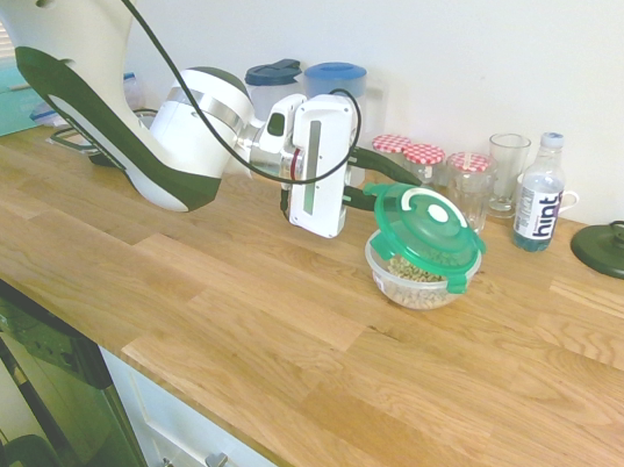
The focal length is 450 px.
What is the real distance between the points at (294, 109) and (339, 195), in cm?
13.1
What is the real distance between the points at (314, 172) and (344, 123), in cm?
8.5
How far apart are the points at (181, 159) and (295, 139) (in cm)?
14.5
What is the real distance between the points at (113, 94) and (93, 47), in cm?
4.6
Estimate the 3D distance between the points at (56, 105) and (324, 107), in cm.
27.4
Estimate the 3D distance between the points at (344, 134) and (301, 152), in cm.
6.9
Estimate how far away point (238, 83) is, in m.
0.557
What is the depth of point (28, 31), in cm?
34.0
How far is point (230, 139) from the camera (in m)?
0.549
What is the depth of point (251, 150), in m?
0.596
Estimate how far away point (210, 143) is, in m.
0.523
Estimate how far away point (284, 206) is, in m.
0.667
